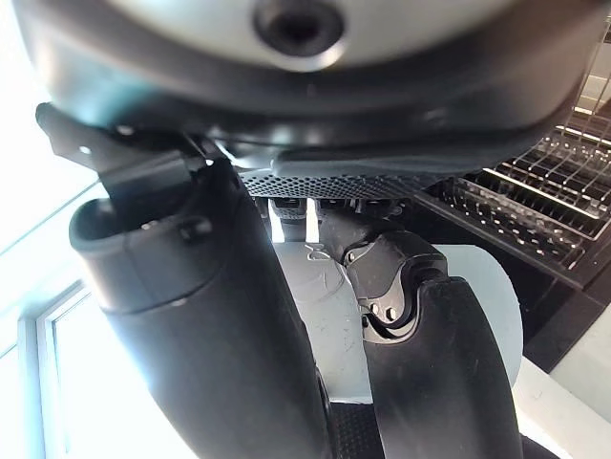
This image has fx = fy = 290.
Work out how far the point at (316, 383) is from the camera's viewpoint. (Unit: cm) approximately 8.2 cm
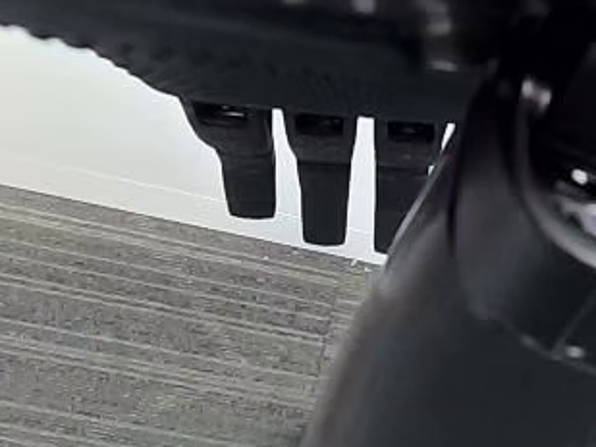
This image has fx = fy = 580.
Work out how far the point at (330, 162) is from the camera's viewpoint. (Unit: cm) approximately 13.3 cm
